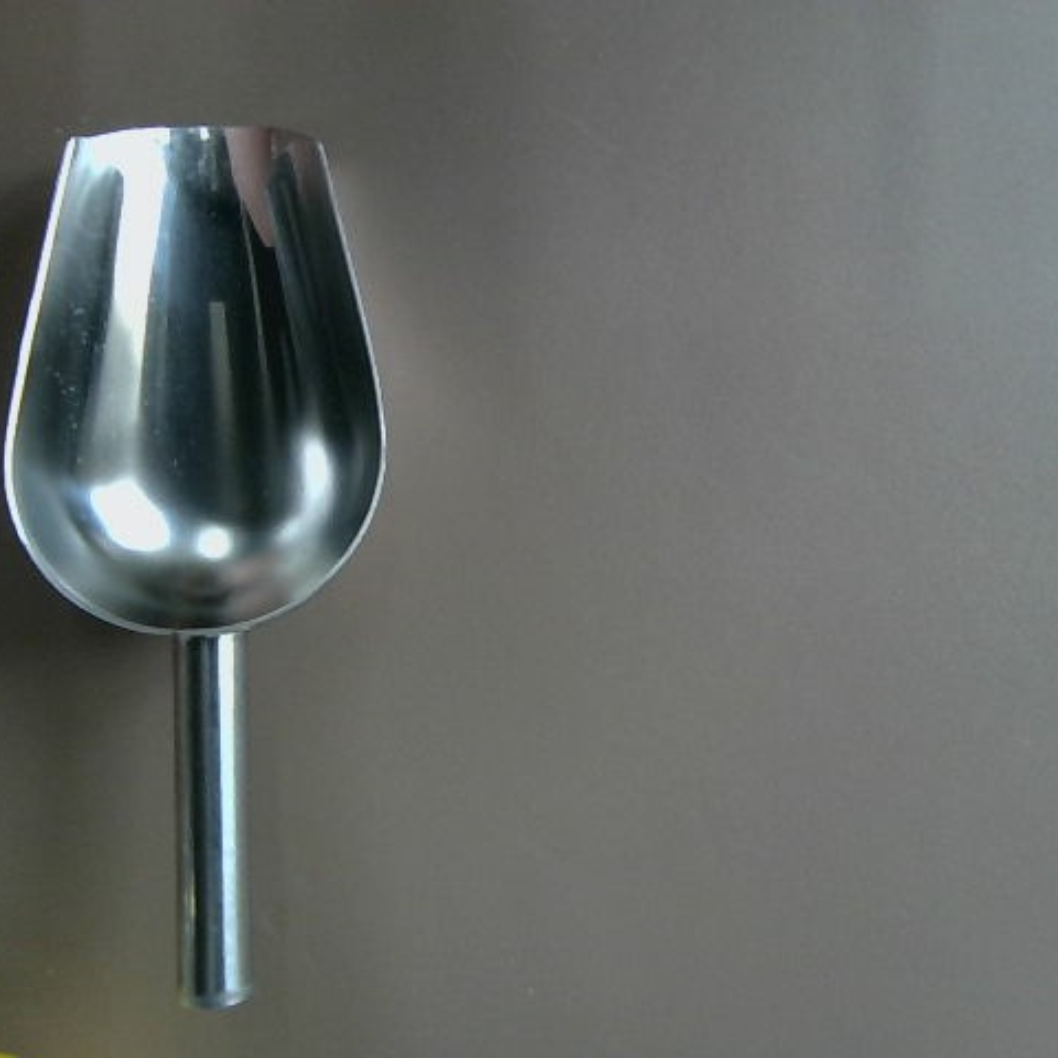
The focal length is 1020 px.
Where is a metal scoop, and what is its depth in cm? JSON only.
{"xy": [195, 430], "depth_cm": 28.6}
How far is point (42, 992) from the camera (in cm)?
31.0
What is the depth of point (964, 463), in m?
0.320
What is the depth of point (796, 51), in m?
0.309
